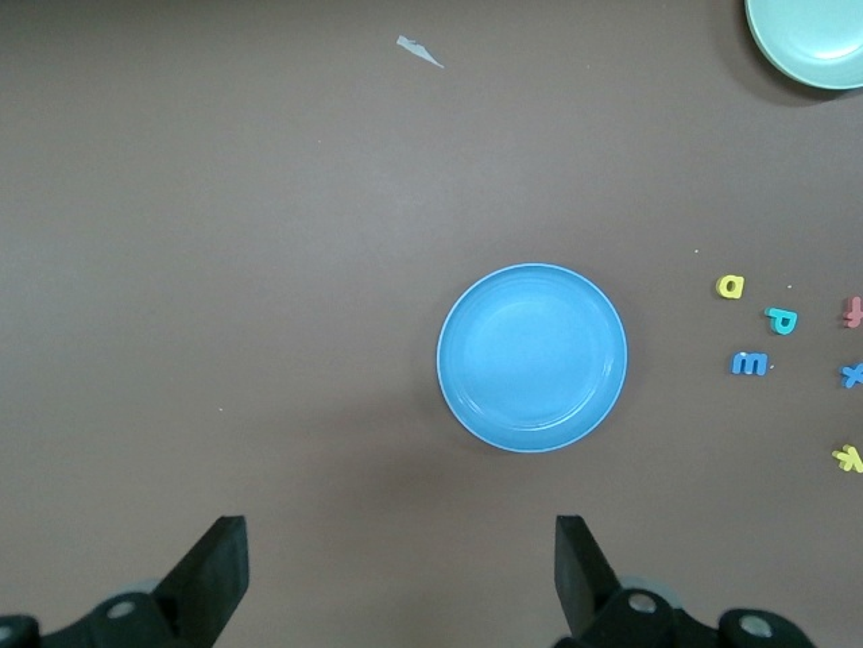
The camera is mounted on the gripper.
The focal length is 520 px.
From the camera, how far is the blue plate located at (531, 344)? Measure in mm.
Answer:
Approximately 555 millimeters
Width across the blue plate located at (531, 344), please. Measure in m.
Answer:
Approximately 0.195 meters
